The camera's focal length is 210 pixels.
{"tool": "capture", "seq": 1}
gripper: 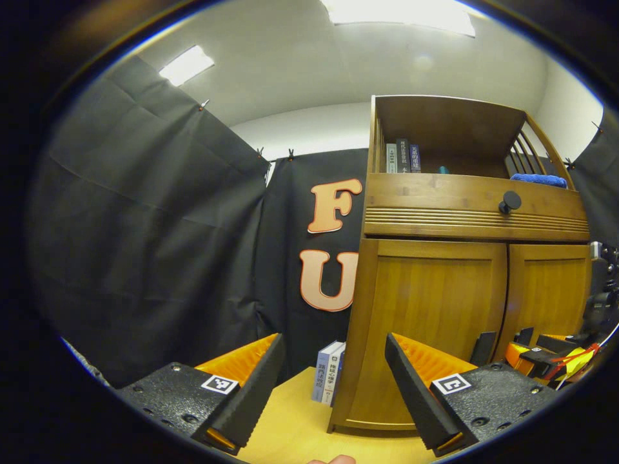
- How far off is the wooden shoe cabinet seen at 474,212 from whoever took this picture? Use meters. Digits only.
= 0.287
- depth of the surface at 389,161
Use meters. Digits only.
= 0.608
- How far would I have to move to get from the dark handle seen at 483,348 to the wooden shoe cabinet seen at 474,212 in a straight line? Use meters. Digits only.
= 0.275
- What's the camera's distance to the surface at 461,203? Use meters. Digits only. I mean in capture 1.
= 0.304
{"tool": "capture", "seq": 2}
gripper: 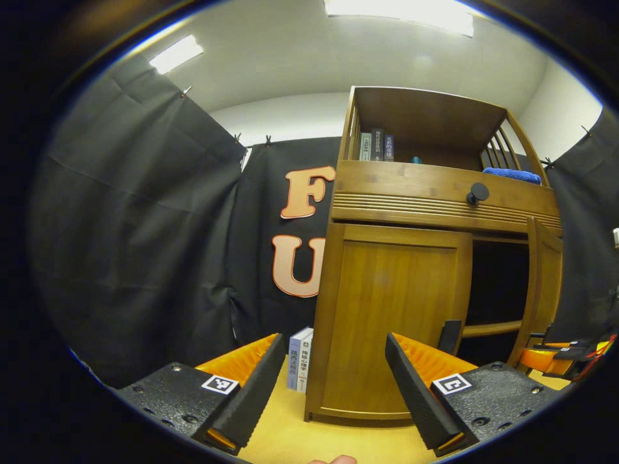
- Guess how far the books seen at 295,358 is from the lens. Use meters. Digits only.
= 0.530
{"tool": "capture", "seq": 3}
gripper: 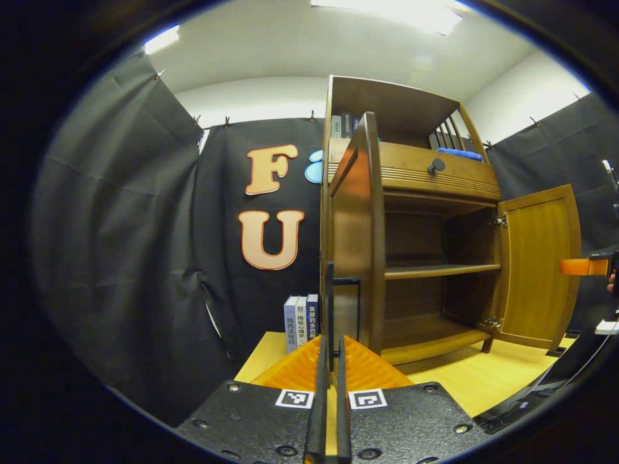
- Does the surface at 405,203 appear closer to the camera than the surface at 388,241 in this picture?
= Yes
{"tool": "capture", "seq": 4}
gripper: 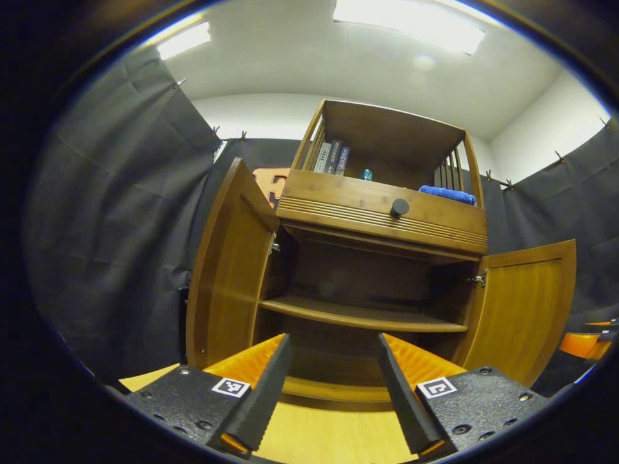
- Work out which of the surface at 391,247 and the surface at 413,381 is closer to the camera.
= surface at 413,381
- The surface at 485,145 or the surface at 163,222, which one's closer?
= surface at 163,222
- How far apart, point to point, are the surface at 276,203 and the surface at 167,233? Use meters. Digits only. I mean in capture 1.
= 0.670
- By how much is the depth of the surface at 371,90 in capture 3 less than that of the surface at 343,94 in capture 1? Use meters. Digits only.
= 1.088
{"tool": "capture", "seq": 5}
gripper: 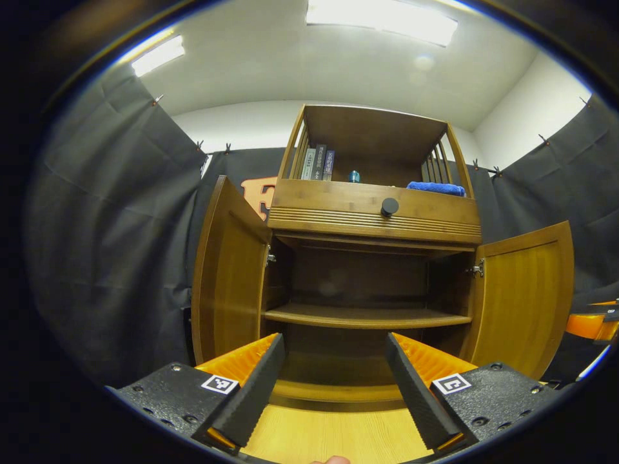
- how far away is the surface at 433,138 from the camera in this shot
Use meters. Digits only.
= 0.679
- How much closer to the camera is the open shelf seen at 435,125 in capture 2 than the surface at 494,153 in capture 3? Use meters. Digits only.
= 0.342
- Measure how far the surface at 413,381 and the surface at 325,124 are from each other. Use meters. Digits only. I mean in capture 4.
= 0.925
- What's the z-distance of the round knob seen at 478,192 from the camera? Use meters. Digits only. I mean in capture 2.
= 0.274
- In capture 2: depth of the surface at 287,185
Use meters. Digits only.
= 1.083
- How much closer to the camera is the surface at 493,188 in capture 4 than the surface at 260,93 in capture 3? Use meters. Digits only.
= 0.441
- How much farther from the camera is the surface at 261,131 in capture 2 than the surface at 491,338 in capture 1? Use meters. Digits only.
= 1.552
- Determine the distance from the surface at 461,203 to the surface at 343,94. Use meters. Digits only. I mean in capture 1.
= 2.132
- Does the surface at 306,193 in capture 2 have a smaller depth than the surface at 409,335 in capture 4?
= No
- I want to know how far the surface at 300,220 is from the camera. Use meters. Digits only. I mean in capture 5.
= 0.481
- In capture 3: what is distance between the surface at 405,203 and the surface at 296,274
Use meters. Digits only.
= 0.641
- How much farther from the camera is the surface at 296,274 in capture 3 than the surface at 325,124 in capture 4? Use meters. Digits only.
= 0.223
